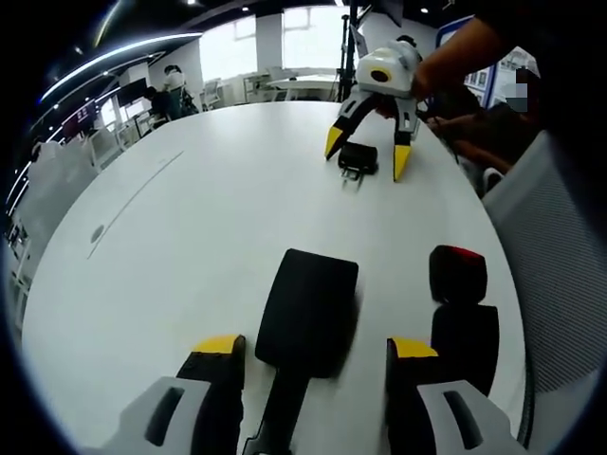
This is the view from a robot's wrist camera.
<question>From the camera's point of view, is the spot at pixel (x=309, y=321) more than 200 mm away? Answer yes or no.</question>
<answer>no</answer>
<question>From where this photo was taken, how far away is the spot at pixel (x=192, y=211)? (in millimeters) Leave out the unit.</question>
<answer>208</answer>
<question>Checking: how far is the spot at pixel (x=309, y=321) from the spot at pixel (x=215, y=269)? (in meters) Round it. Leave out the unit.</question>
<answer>0.10</answer>
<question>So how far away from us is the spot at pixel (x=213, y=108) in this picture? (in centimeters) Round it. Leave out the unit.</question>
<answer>301</answer>
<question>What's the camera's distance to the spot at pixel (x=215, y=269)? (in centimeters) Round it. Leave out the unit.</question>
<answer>16</answer>
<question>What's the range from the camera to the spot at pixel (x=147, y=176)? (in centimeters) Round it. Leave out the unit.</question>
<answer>29</answer>
